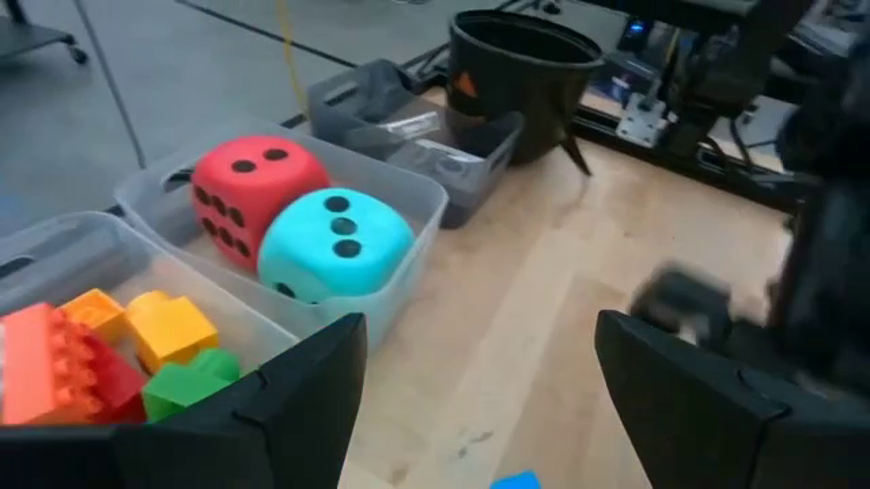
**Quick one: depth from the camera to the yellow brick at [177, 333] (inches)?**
9.4 in

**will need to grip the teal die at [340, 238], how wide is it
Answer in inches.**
3.3 in

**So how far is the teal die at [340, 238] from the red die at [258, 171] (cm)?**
9.1 cm

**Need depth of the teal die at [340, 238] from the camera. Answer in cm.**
27.7 cm

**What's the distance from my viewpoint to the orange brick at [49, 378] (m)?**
0.203 m

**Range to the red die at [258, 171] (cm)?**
31.5 cm

